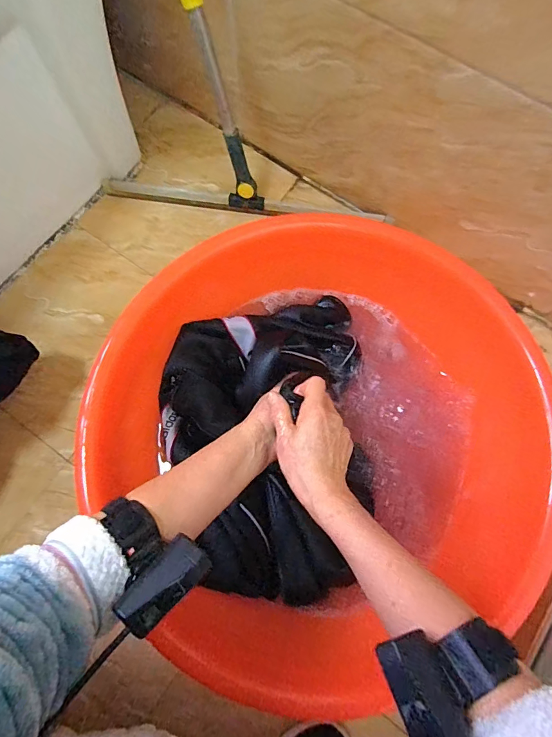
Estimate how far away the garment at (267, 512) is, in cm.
51.9
